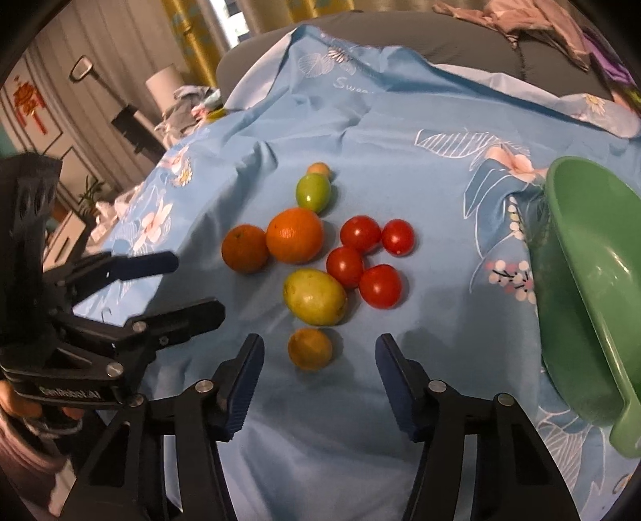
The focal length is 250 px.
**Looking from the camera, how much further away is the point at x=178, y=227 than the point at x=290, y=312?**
10.3 centimeters.

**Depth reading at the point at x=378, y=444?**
10.5 centimeters.

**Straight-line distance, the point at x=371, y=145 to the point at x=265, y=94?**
43.3 centimeters.

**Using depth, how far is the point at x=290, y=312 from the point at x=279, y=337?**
2.0 centimeters.

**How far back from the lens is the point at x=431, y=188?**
21.1 centimeters.

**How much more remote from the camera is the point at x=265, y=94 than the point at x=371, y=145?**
24.0 centimeters.

